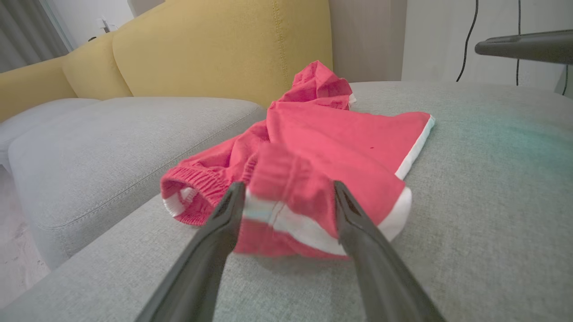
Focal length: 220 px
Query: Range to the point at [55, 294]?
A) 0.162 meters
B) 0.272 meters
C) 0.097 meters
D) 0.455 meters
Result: A
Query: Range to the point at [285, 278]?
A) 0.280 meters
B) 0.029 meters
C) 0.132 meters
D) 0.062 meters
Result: C
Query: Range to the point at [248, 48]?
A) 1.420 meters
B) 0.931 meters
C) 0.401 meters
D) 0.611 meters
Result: D
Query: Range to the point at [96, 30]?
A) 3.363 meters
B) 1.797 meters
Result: B
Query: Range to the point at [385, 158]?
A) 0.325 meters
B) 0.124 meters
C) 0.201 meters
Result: C
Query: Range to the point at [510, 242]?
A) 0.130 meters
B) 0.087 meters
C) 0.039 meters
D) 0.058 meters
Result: A
